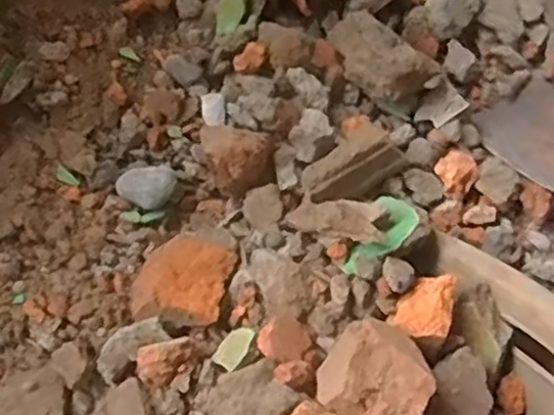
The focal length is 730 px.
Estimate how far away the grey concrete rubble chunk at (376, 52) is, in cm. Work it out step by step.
Endpoints: (333, 27), (420, 93)
Physical size ≈ 8.2 cm
Size in pixels = √((420 - 333)² + (93 - 27)²) = 109 px
Distance from the camera = focal length · physical size / size in pixels = 730 · 8.2 / 109 = 54.9 cm
